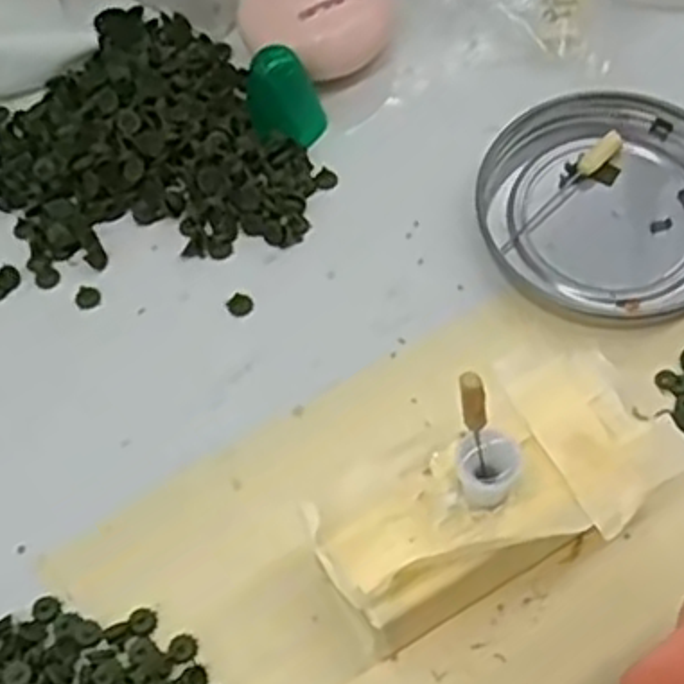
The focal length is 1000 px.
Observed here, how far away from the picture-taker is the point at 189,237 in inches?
12.09

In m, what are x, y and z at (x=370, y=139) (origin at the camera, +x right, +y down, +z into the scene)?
(0.009, -0.064, 0.320)

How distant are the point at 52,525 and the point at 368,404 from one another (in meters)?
0.090

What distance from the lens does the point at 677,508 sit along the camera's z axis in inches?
10.02

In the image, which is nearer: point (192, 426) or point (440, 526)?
point (440, 526)

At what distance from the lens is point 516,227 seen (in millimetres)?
300

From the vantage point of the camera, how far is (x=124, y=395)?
285 millimetres

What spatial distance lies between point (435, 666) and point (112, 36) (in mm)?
230

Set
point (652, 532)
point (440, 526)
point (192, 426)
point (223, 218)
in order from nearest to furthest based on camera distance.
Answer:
point (440, 526) → point (652, 532) → point (192, 426) → point (223, 218)

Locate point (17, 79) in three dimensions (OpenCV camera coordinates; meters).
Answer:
(-0.104, -0.084, 0.333)

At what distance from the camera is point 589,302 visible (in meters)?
0.286

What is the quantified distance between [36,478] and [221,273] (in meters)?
0.078

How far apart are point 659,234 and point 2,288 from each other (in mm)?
195

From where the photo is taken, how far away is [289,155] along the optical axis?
314mm

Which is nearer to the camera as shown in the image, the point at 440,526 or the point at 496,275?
the point at 440,526

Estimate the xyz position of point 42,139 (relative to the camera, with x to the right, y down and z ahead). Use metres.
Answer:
(-0.092, -0.062, 0.319)

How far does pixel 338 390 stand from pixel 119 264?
0.259 ft

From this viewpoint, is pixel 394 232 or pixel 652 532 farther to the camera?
pixel 394 232

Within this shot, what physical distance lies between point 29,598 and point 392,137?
0.565 feet

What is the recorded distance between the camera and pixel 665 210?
0.982 ft

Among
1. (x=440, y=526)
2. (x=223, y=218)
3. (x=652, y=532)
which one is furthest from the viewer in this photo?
(x=223, y=218)

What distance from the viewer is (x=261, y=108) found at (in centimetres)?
31.4

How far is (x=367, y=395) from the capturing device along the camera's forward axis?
0.915 ft
